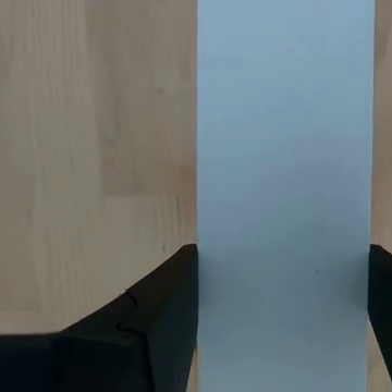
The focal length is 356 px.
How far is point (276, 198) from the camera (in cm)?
9.5
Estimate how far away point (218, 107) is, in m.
0.094
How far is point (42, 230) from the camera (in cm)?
18.3
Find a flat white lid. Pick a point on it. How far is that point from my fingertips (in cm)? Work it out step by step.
Where the fingertips would meet: pixel (278, 258), depth ≈ 10.9 cm
Flat white lid: pixel (283, 163), depth ≈ 9.5 cm
Ahead = object depth - fingertip depth = 9.5 - 10.9 = -1.4 cm
Right of the fingertips ≈ 0.0 cm
Down from the fingertips ≈ -2.8 cm
Distance = √(ahead² + right² + down²) = √((-1.4)² + 0.0² + (-2.8)²) = 3.1 cm
